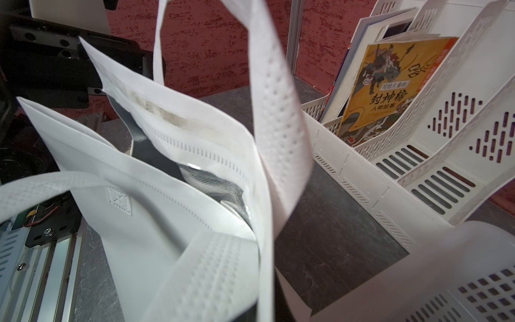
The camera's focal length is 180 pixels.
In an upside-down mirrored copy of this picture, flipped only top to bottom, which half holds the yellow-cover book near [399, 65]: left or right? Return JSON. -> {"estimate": "right"}
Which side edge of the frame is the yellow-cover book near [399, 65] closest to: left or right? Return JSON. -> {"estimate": "right"}
